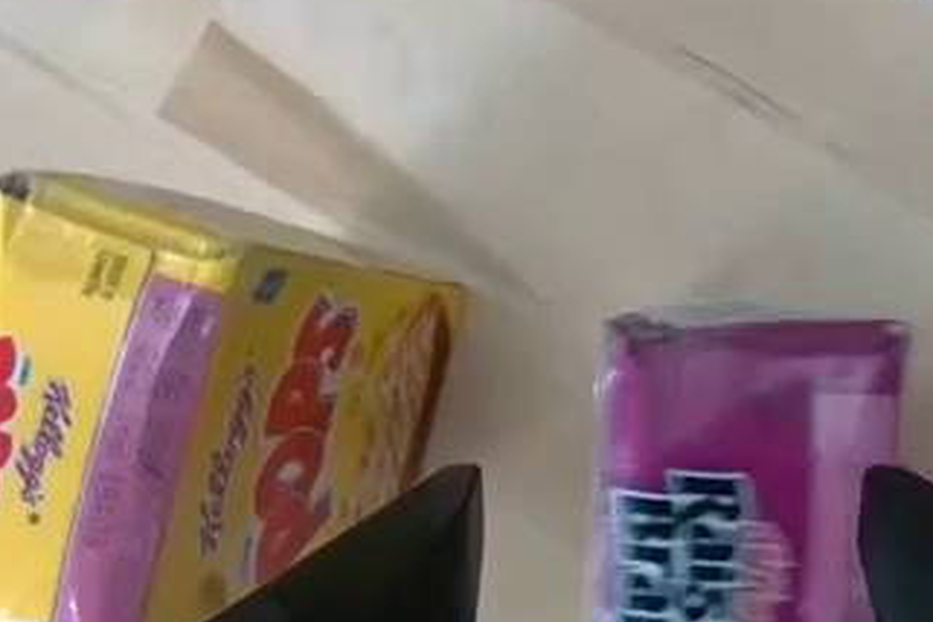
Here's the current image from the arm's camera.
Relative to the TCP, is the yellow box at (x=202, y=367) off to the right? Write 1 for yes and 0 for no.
0

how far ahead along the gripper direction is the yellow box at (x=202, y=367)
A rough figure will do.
3cm

